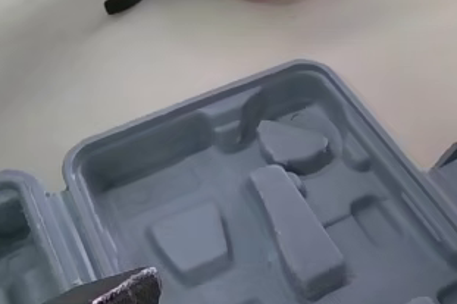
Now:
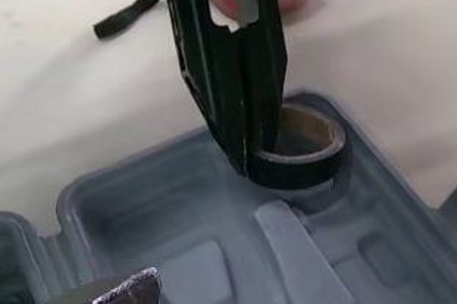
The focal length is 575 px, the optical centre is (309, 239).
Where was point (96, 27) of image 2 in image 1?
[106, 3]
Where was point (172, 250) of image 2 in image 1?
[172, 210]
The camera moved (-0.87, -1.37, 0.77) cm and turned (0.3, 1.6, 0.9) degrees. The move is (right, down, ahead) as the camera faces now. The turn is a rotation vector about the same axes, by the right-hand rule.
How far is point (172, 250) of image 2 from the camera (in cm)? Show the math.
In image 1: (172, 210)
Lens distortion: small
Corrected for the turn = (172, 210) rotated by (-0.3, -1.6, -0.9) degrees = (155, 215)
Parallax in y = 215 - 250 = -35 px
Pixels from centre = 215 - 239 = -24 px
Depth = (focal length * move down - pixels from centre * move ahead) / parallax = (575 * (-1.37) - (-24) * 0.77) / (-35) = (-787.75 - (-18.48)) / (-35) = -769.27 / (-35) = 22.0 cm
